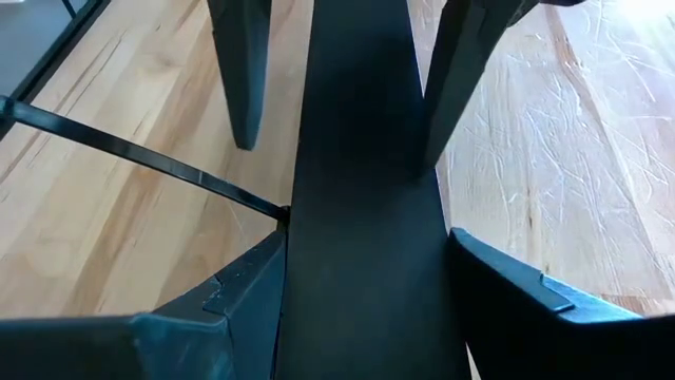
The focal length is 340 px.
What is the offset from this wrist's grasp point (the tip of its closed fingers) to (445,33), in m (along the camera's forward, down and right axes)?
(0.007, -0.073, 0.026)

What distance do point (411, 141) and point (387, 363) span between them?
0.07 metres

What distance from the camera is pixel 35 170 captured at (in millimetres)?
198

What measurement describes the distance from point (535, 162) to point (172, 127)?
209 mm

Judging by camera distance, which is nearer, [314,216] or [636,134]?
[314,216]

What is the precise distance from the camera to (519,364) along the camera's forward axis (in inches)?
2.69

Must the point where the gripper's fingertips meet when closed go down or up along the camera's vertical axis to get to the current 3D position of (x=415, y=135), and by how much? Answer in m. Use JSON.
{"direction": "up", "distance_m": 0.038}

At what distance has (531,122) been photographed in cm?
19.1

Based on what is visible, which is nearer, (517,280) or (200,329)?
(200,329)

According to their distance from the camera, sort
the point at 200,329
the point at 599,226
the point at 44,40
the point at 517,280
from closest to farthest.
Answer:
1. the point at 200,329
2. the point at 517,280
3. the point at 599,226
4. the point at 44,40

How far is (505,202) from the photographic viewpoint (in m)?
0.17

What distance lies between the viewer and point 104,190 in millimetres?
187

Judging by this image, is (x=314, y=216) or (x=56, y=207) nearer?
(x=314, y=216)

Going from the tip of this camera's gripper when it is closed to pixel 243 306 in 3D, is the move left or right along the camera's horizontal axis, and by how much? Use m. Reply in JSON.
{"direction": "left", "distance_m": 0.028}

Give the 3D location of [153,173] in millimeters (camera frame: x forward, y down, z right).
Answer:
(191, -10, -105)

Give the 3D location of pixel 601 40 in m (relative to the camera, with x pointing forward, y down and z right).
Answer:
(0.223, -0.099, 0.173)

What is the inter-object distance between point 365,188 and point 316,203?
16mm

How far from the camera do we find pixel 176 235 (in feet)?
0.56

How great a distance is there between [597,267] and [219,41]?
17.4cm

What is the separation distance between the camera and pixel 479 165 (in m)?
0.18

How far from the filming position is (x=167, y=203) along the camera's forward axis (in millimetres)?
180

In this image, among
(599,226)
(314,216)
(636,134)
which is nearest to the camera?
(314,216)

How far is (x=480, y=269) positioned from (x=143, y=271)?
0.493 feet

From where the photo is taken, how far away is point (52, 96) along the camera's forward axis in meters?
0.23

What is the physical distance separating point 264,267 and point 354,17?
0.403 ft

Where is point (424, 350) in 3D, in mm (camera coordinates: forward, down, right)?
(82, 39, 21)

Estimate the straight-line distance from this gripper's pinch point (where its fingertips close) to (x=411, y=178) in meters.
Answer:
0.03
